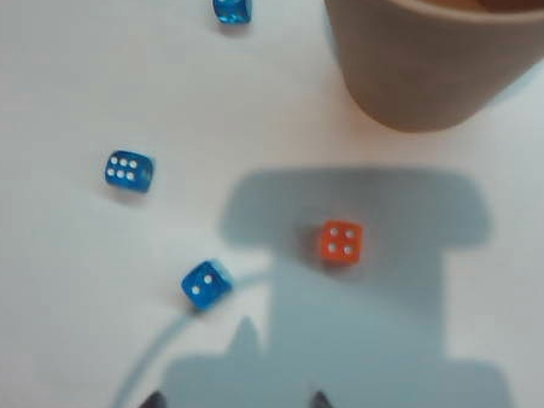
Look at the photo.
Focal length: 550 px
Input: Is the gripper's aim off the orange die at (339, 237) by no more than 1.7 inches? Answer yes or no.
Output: yes
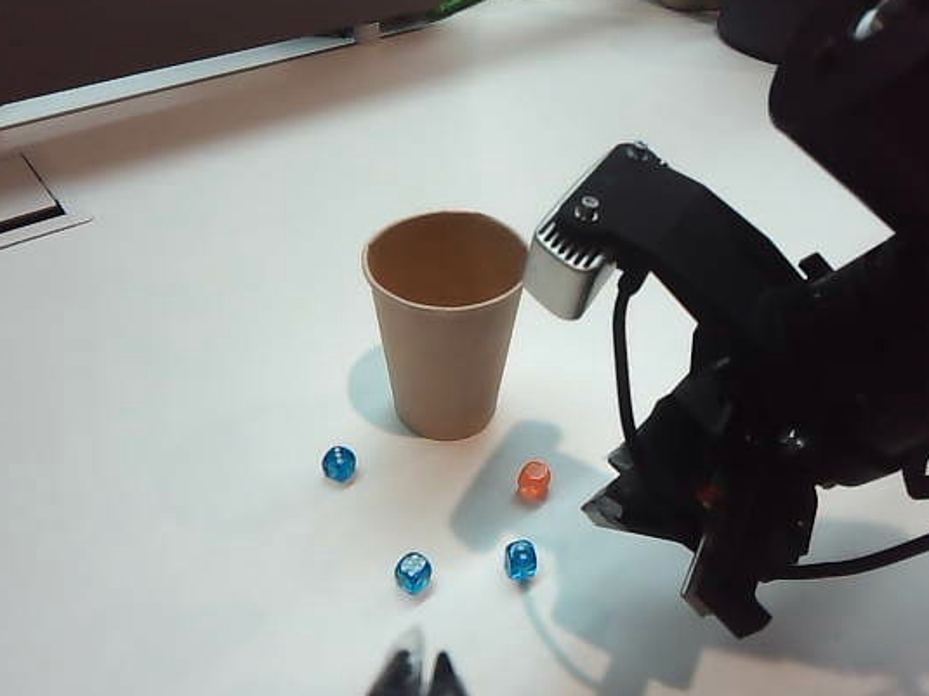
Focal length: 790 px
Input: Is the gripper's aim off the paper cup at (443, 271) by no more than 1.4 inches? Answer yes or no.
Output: no
